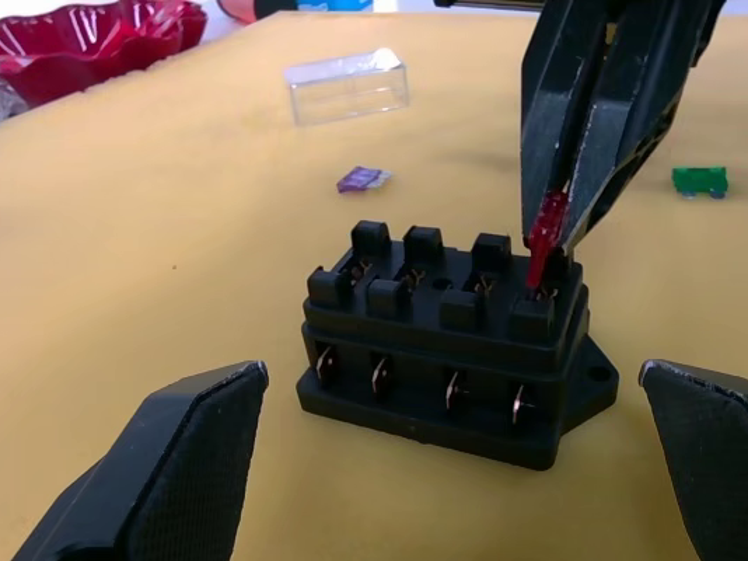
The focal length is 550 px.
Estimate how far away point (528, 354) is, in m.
0.115
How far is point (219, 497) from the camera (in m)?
0.077
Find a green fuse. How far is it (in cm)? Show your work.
Pixel: (689, 181)
Edges: (673, 183), (727, 183)
Span in the image = 727 - 673 = 54 px
Actual span ≈ 1.9 cm
Distance = focal length · actual span / span in the image = 550 · 1.9 / 54 = 19.4 cm
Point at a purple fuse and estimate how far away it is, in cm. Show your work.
Pixel: (363, 178)
Edges: (340, 180), (390, 174)
Span in the image = √((390 - 340)² + (180 - 174)²) = 50 px
Actual span ≈ 2.2 cm
Distance = focal length · actual span / span in the image = 550 · 2.2 / 50 = 24.2 cm
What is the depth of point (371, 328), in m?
0.129
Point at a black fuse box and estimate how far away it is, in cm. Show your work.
Pixel: (432, 349)
Edges: (306, 300), (618, 376)
Span in the image = √((618 - 306)² + (376 - 300)²) = 321 px
Actual span ≈ 7.7 cm
Distance = focal length · actual span / span in the image = 550 · 7.7 / 321 = 13.2 cm
